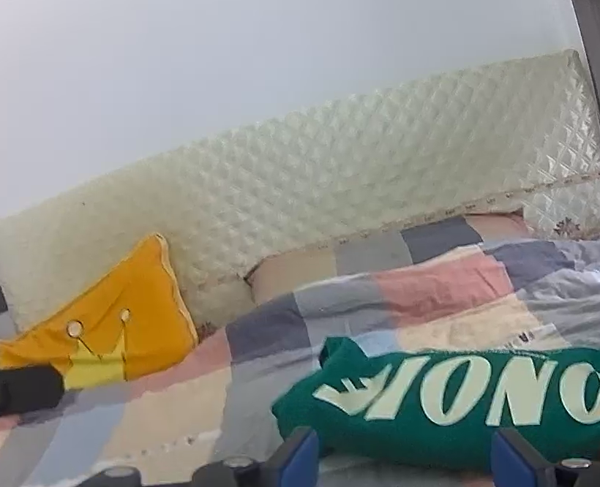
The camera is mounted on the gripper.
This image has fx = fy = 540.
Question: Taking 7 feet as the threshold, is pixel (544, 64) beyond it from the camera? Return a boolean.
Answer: false

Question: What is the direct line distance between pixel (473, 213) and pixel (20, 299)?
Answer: Just about 4.3 feet.

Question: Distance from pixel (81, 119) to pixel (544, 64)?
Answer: Just about 4.3 feet.

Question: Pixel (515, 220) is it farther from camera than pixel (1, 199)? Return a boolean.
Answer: false

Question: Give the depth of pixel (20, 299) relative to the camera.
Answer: Around 4.9 feet.

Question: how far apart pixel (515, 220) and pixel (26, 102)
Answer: Around 4.8 feet, point to point.

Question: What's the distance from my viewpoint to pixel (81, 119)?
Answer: It's 4.9 feet away.

